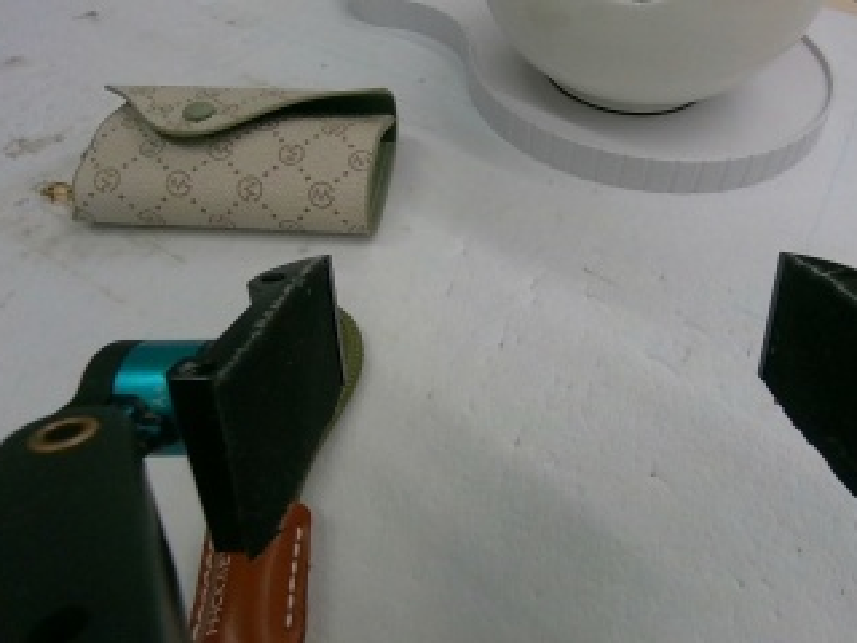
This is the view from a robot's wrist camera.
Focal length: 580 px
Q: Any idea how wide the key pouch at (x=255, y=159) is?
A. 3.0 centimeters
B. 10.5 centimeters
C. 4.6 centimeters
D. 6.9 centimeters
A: C.
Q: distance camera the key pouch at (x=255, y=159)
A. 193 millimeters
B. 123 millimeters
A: A.
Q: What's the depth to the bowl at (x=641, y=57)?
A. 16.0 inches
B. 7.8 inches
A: B.
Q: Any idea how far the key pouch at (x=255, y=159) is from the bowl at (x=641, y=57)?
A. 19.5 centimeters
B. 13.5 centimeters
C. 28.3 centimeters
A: B.
